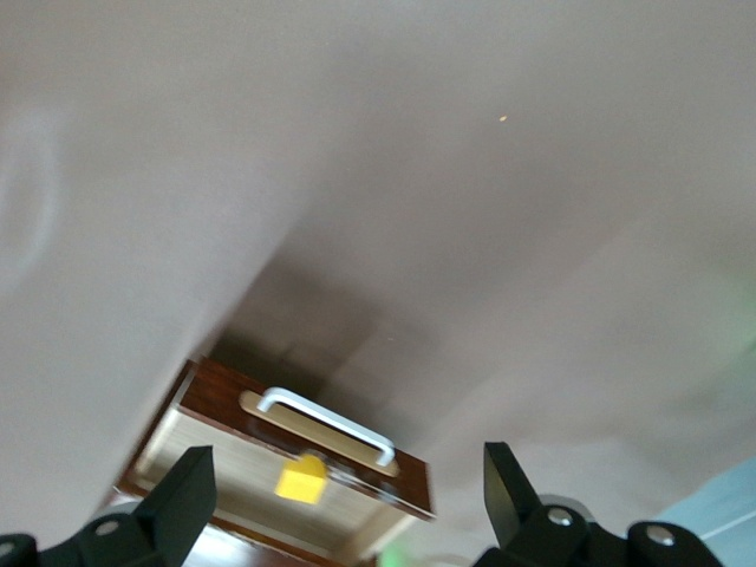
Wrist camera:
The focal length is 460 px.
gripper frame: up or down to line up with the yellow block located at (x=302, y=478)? down
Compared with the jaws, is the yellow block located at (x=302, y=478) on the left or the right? left
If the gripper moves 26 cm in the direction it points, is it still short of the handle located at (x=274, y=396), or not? yep
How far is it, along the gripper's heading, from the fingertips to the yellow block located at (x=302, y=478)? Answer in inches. 13.7
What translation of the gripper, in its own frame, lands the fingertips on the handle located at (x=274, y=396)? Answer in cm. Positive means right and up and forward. -10.1, -9.8, 32.2
